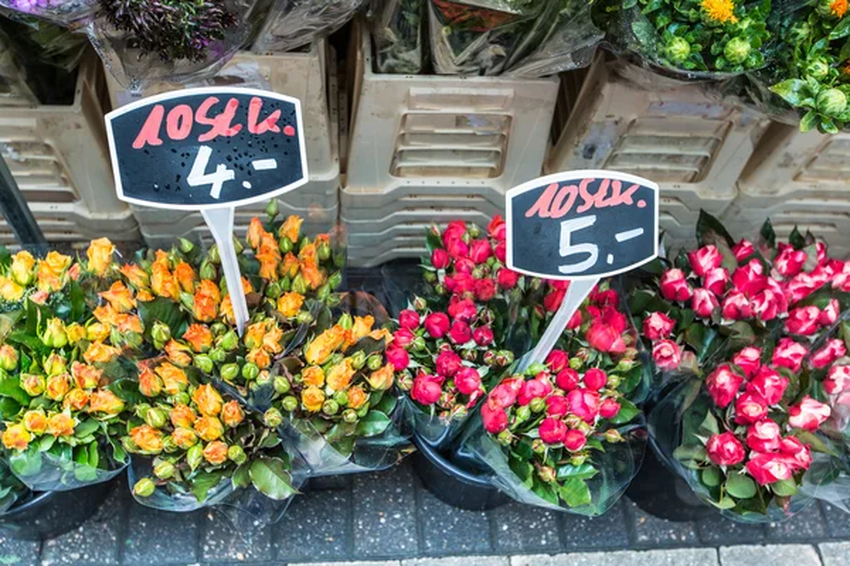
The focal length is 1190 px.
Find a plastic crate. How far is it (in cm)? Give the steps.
Position in the image: (434, 147)
Endpoints: (340, 195), (556, 91)
Apparent size = √((556 - 340)² + (195 - 91)²) = 240 px
True size ≈ 34.2 cm
Depth = focal length · true size / apparent size = 1190 · 34.2 / 240 = 169.6 cm
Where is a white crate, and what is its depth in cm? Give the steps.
Position in the image: (659, 140)
Endpoints: (568, 101), (738, 171)
Apparent size = √((738 - 568)² + (171 - 101)²) = 184 px
True size ≈ 26.5 cm
Depth = focal length · true size / apparent size = 1190 · 26.5 / 184 = 171.4 cm
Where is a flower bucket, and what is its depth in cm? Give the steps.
Position in the image: (455, 481)
Endpoints: (414, 456), (500, 505)
Apparent size = √((500 - 414)² + (505 - 456)²) = 99 px
True size ≈ 13.7 cm
Depth = focal length · true size / apparent size = 1190 · 13.7 / 99 = 164.7 cm
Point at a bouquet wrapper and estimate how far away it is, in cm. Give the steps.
Position in the image: (598, 486)
Endpoints: (458, 454), (636, 473)
Apparent size = √((636 - 458)² + (473 - 454)²) = 179 px
True size ≈ 22.4 cm
Depth = focal length · true size / apparent size = 1190 · 22.4 / 179 = 148.9 cm
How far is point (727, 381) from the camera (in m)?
1.47
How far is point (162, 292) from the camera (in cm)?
147.4
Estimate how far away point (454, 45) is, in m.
1.52
